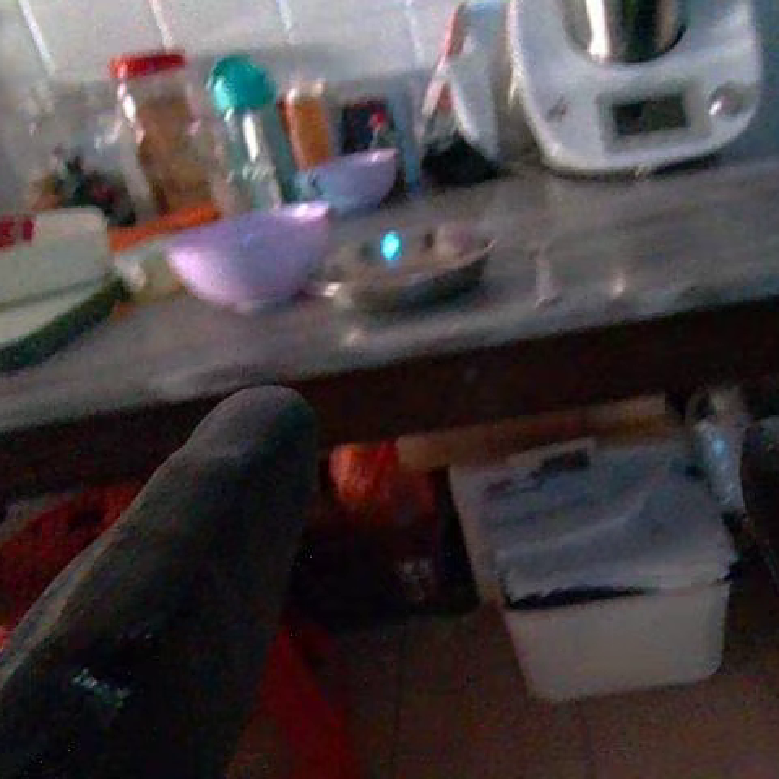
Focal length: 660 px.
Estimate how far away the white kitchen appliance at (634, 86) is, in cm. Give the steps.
Actual size ≈ 28.2 cm
Edge pixels: (516, 86), (758, 86)
Apparent size = 758 − 516 = 242 px
Distance = focal length × actual size ÷ apparent size = 660 × 28.2 ÷ 242 = 76.9 cm
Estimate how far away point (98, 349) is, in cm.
52.0
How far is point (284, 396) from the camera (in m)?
0.094
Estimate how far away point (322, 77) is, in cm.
98.5
